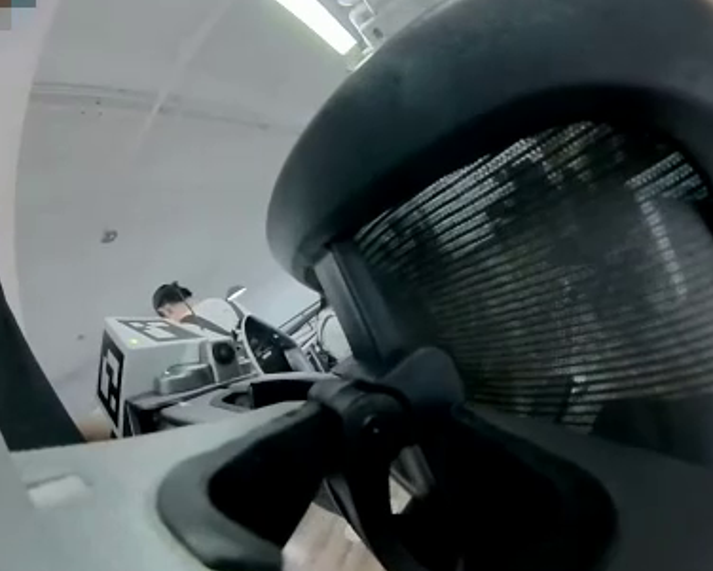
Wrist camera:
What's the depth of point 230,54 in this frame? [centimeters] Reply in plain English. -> From the lens, point 230,54 is about 212.9 cm away.
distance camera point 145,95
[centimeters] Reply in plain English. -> Along the camera's viewing axis, point 145,95 is 196.9 cm out.
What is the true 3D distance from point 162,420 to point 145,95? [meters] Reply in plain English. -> The vector from point 162,420 to point 145,95 has a length of 3.095 m.
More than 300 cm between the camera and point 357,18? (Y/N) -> N
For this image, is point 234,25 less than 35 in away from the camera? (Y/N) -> N
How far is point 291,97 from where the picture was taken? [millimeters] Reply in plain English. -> The distance between the lens and point 291,97 is 3296 mm.
